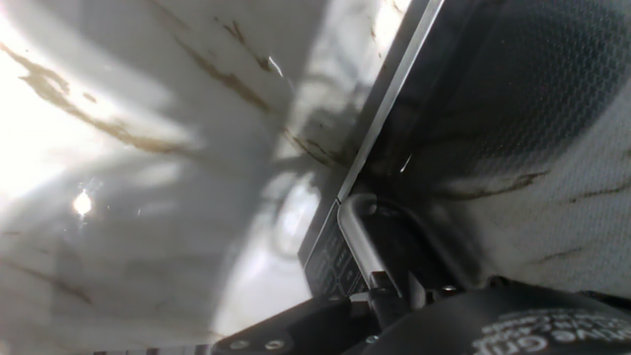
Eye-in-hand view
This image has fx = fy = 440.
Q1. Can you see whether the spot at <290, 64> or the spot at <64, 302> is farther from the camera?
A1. The spot at <64, 302>.

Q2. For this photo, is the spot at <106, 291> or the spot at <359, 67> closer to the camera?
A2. The spot at <359, 67>.

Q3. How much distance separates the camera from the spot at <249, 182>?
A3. 34.8 cm.

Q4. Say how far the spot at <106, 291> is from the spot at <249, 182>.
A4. 15.1 cm.

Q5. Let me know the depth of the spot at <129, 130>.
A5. 29.5 cm.

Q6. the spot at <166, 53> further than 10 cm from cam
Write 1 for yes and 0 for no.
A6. 1

